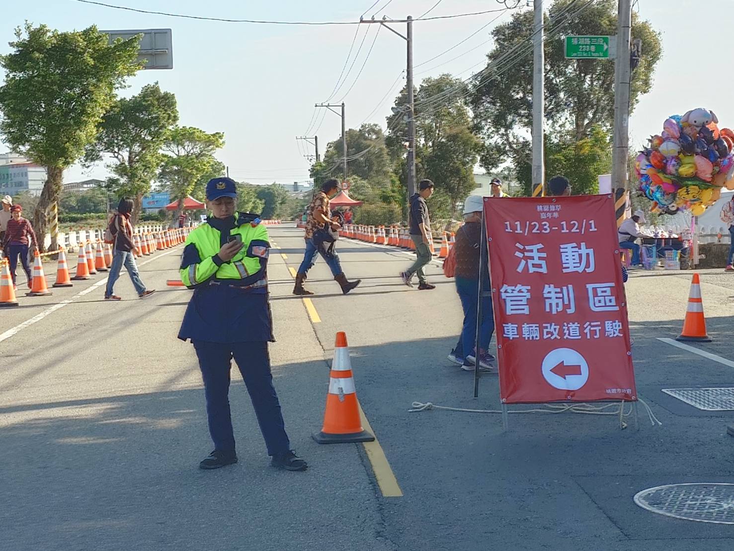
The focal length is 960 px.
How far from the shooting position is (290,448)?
6.42 metres

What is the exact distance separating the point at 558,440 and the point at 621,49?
12704 millimetres

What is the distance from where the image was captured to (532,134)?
23828 millimetres

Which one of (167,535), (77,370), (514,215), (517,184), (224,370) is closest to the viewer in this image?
(167,535)

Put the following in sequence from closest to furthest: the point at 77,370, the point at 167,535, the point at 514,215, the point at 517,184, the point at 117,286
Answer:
the point at 167,535
the point at 514,215
the point at 77,370
the point at 117,286
the point at 517,184

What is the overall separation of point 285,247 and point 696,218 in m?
17.2

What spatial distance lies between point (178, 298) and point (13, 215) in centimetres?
398

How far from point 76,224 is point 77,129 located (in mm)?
49733

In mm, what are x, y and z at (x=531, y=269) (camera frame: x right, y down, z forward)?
(1244, -43, 7242)

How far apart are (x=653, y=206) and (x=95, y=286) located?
11107mm

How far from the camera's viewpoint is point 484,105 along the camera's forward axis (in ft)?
146

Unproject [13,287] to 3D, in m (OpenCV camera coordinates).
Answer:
(-6.08, 0.21, 16.44)

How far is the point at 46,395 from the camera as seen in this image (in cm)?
862

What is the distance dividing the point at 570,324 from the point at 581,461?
1.22m

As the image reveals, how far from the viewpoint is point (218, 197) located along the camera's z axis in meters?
5.97

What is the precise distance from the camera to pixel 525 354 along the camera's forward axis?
276 inches

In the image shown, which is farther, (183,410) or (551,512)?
(183,410)

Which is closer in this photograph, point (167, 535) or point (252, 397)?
point (167, 535)

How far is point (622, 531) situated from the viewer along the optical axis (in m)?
4.88

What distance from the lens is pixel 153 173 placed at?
5084cm

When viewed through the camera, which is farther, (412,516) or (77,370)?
(77,370)

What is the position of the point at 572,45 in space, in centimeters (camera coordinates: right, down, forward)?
(381, -428, 1778)

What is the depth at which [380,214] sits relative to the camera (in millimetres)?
63812
